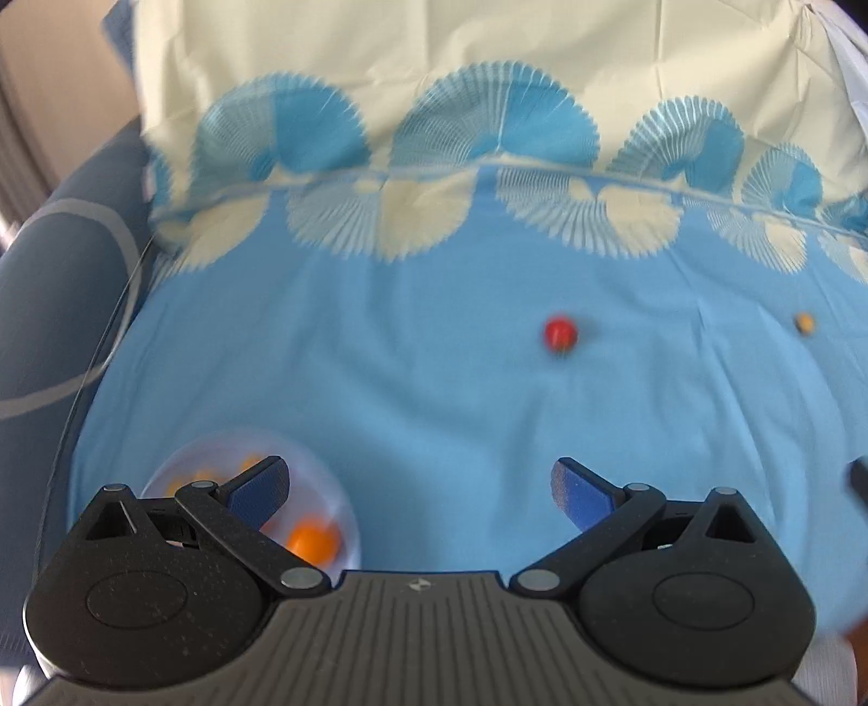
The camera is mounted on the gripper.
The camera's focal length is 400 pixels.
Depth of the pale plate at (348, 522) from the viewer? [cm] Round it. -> 25
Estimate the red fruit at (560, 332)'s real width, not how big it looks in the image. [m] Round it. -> 0.03
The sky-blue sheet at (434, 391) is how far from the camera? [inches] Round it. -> 13
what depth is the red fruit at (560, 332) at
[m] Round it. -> 0.33
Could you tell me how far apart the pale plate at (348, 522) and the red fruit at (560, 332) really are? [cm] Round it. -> 23
